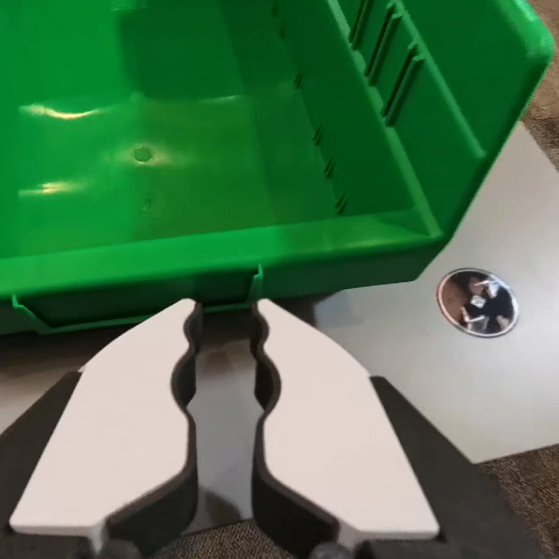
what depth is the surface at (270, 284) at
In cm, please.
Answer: 14.7 cm
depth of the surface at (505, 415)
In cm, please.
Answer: 17.1 cm
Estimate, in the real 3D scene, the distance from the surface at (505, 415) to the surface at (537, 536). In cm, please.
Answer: 85.7 cm
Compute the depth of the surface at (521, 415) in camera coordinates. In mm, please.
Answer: 172 mm
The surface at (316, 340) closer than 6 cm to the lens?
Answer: nope
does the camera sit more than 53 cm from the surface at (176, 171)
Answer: nope
